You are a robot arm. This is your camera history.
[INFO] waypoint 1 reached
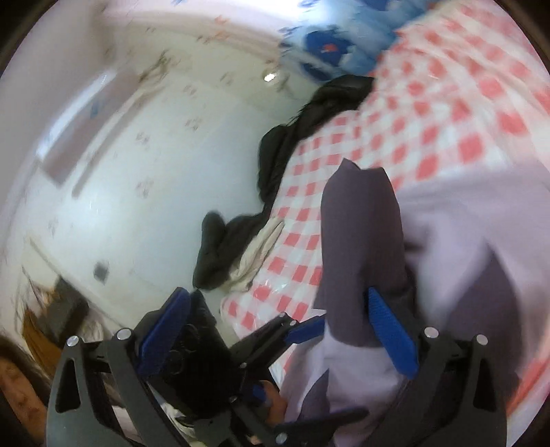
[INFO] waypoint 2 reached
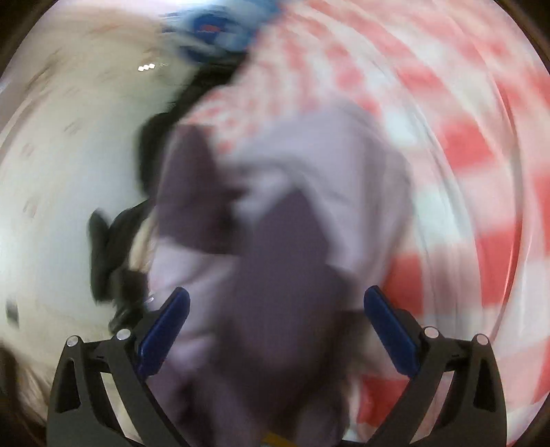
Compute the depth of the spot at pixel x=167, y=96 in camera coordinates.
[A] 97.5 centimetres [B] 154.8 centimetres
A

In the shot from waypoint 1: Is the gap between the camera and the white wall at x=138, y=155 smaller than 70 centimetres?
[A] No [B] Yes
A

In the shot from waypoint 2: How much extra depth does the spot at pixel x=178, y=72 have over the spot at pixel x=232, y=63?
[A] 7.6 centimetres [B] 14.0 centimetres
B

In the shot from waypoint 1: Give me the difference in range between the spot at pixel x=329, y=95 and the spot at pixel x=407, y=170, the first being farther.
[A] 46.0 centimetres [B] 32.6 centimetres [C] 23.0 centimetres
A

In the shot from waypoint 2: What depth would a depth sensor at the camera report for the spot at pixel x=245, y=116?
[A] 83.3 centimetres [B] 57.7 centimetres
B

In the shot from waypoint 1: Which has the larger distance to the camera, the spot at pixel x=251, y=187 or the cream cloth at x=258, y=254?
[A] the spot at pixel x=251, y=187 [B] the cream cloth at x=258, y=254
A

